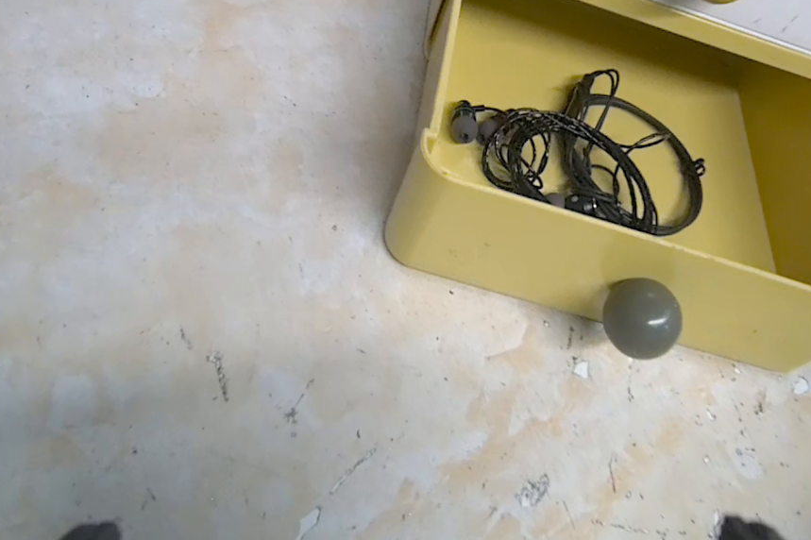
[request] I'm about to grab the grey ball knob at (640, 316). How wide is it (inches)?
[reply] 1.1 inches
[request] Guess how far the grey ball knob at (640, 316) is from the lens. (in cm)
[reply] 23.2 centimetres
